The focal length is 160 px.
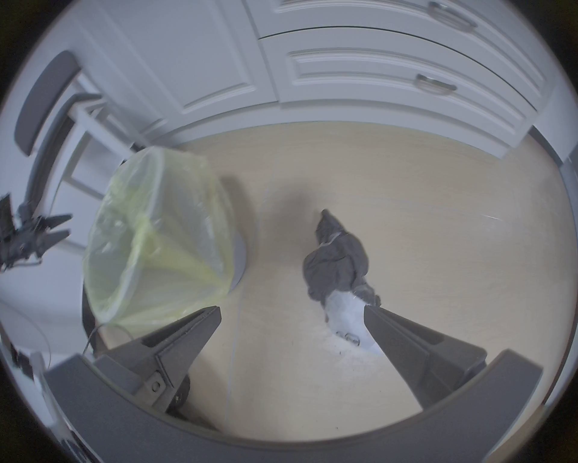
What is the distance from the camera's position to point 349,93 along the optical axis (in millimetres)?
295

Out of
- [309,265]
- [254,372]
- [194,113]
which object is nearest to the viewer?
[309,265]

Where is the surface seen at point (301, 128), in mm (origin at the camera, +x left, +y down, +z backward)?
(-37, -309, -418)

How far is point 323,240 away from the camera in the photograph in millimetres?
209

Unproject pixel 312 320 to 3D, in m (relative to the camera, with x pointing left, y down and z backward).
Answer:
(-0.044, 0.163, -0.261)

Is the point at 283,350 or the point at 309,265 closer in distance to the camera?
the point at 309,265

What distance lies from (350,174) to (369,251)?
181 mm

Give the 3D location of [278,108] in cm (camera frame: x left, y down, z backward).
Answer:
(2.9, -36.3, -39.0)

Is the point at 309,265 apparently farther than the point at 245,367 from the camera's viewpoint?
No

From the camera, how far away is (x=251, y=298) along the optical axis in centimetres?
30.4

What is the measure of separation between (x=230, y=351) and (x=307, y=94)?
635 mm

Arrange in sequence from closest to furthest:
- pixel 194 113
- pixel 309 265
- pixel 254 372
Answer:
pixel 309 265 → pixel 254 372 → pixel 194 113

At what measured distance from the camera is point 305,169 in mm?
369

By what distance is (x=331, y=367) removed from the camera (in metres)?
0.223

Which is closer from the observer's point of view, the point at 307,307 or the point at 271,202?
the point at 307,307

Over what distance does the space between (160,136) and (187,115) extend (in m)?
0.256

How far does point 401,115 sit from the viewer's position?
1.004 feet

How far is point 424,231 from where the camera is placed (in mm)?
259

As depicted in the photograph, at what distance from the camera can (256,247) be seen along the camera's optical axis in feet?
1.106

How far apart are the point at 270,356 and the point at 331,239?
255mm

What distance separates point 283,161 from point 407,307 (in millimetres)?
433

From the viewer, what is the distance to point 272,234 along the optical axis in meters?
0.337

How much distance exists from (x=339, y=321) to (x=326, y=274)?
2.99 inches
